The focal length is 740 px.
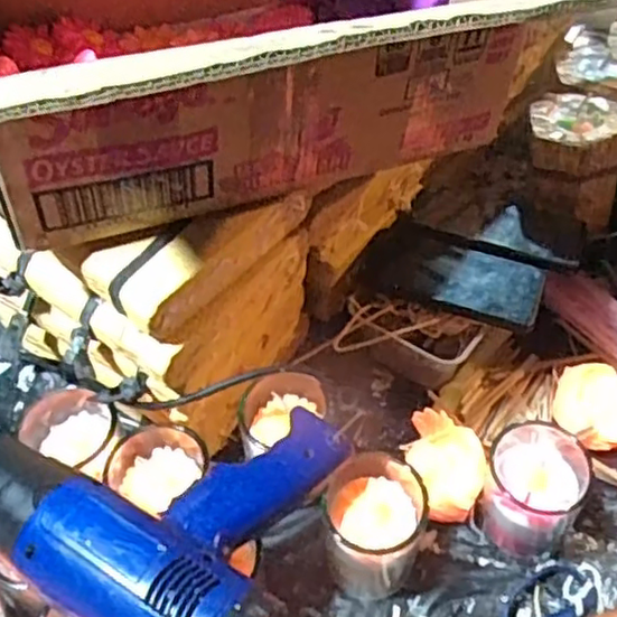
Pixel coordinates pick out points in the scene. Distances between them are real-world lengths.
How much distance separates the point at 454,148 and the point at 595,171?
208mm

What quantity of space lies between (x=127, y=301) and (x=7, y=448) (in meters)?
0.118

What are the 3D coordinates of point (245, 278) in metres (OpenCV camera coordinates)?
(-0.044, -0.022, 0.528)

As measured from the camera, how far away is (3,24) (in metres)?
0.549

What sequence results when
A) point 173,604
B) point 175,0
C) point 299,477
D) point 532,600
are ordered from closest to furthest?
point 173,604, point 299,477, point 532,600, point 175,0

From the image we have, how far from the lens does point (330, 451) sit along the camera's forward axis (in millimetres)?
500

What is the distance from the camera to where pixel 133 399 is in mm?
544

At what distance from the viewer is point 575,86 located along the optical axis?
71.0 cm

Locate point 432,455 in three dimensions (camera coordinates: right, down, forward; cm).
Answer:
(9.7, 11.3, 58.2)

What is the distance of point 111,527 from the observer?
432mm

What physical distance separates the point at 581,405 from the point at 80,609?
1.301 feet

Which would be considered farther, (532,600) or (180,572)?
(532,600)

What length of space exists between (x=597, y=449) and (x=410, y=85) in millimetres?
346

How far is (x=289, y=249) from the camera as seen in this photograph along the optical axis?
552mm

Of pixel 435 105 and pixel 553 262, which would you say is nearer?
pixel 435 105

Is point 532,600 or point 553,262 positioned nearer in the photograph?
point 532,600

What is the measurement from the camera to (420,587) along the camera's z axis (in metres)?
0.566

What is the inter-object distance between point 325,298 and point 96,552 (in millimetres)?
326

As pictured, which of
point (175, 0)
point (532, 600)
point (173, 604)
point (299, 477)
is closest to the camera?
point (173, 604)

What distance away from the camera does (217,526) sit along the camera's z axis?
45.6 centimetres

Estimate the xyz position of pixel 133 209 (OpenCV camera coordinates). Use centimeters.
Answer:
(-11.1, -6.3, 47.2)

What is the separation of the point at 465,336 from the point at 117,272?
1.022ft

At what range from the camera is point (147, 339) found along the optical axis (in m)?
0.499
